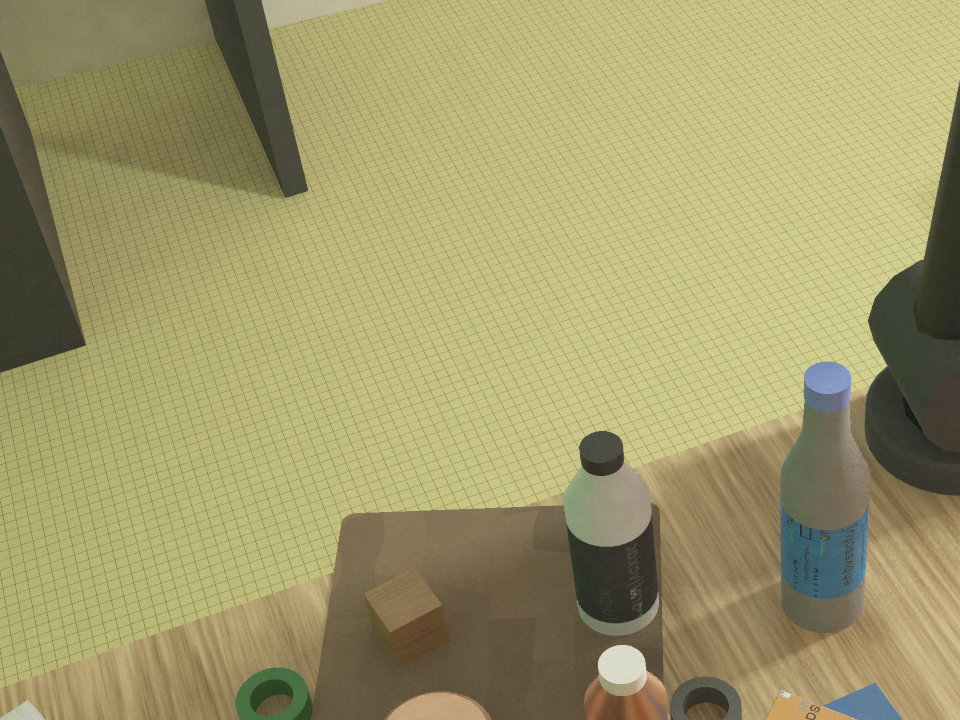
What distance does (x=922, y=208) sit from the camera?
8.848ft

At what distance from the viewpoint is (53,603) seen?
2.32 metres

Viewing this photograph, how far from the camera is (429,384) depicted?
2.54 meters

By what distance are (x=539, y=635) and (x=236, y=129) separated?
2.01 meters

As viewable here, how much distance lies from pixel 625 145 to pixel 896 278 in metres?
1.65

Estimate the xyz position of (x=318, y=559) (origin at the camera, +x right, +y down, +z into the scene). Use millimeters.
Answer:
(-222, 275, 2322)

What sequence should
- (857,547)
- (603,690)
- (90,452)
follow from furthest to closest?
1. (90,452)
2. (857,547)
3. (603,690)

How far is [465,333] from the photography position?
261.8 cm

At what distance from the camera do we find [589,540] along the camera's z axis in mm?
1173

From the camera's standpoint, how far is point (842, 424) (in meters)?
1.10

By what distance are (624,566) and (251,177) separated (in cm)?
192.3

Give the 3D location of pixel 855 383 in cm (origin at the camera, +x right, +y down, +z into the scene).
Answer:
(54.3, 3.4, 243.6)

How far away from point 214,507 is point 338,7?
130.2cm

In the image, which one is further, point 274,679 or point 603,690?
point 274,679

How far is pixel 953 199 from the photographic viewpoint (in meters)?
1.16

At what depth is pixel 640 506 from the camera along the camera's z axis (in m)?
1.17

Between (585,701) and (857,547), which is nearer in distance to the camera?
(585,701)

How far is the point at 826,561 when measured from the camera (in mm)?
1167

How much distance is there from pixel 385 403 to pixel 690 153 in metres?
0.74

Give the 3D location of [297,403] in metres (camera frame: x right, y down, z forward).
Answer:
(-0.276, 0.066, 2.551)

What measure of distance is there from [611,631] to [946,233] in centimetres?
37.4

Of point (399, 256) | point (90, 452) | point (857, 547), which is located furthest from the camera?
point (399, 256)

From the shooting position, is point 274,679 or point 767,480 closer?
point 274,679
